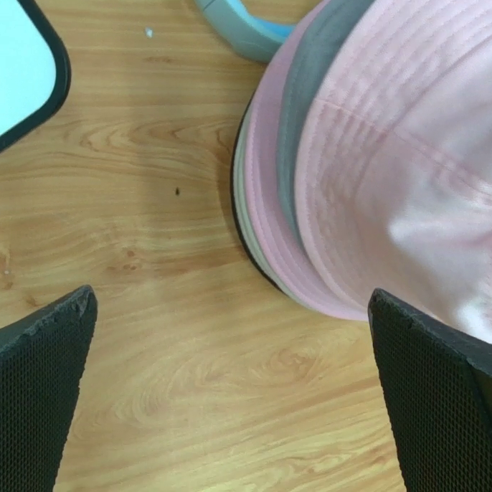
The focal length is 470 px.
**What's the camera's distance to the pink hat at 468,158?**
0.194 metres

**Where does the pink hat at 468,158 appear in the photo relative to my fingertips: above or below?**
above

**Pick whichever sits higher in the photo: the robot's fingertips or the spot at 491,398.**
the robot's fingertips

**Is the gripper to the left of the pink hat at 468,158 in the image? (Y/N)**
Y

